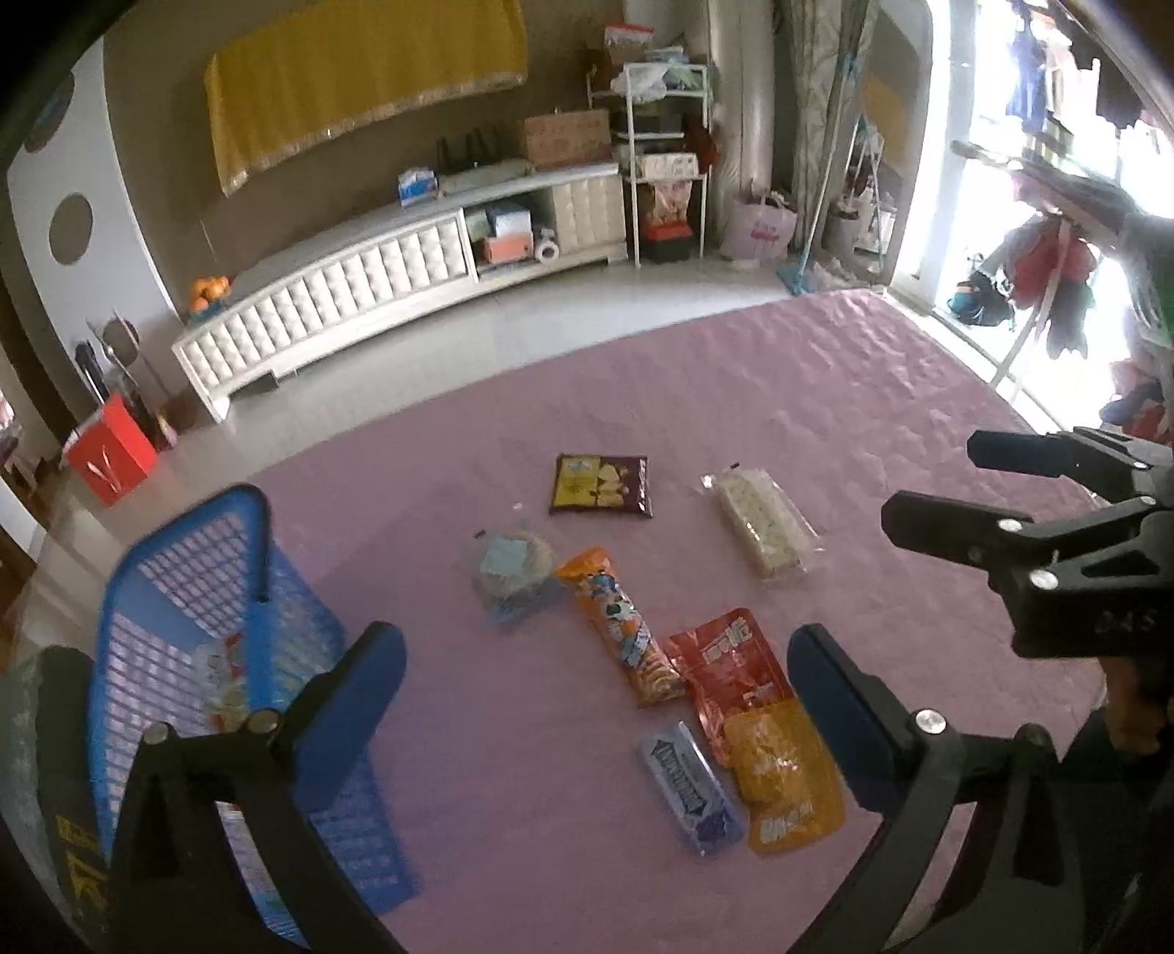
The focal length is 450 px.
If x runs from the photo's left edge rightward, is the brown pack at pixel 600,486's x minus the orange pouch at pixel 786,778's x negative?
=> Yes
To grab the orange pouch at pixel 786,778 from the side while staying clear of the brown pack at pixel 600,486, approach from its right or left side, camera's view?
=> Right
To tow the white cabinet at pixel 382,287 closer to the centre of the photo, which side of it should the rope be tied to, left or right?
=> Right
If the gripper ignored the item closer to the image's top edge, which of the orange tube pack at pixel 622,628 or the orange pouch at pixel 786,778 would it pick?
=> The orange pouch
